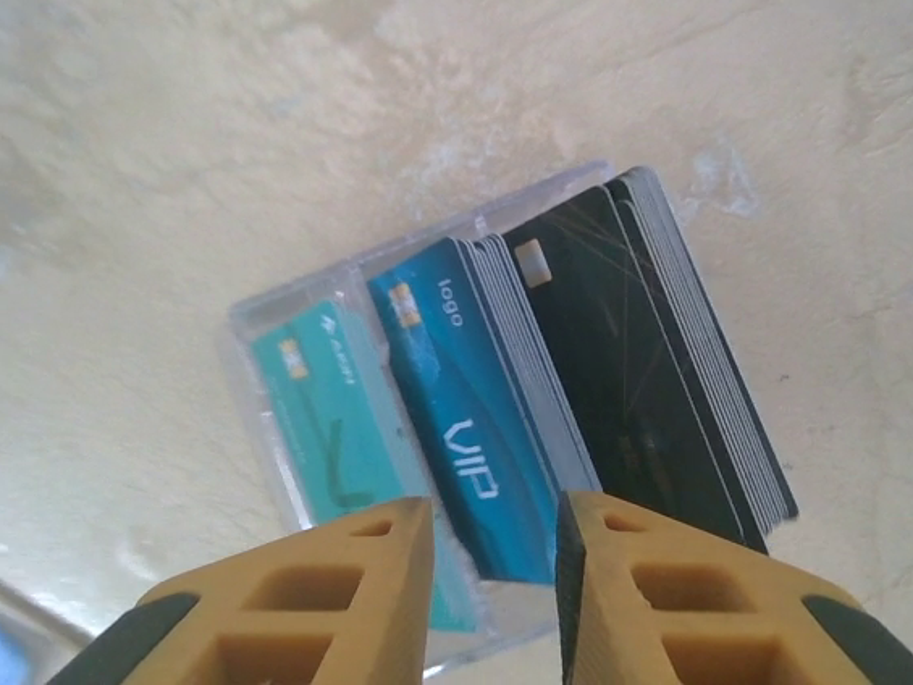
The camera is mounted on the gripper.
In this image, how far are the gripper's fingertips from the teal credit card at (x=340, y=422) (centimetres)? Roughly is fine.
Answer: 8 centimetres.
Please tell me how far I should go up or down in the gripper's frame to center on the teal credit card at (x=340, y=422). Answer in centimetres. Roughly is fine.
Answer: Down: 3 centimetres.
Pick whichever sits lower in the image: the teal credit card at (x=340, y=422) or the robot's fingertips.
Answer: The robot's fingertips.
